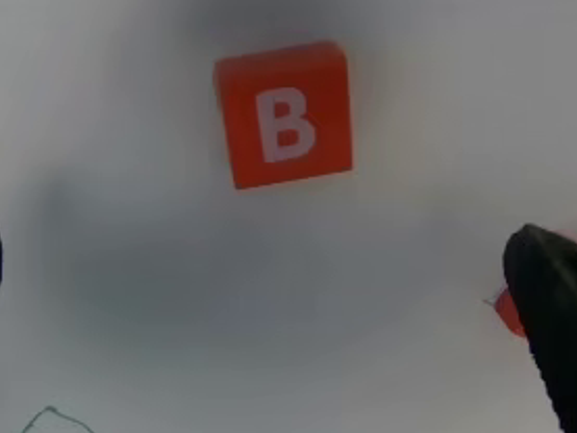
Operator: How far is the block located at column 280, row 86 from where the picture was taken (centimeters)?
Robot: 15.4 cm
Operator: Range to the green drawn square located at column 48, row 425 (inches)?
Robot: 8.9 in
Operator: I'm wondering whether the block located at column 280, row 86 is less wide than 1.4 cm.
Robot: no
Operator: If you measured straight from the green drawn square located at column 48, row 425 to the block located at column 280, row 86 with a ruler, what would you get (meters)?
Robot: 0.137 m
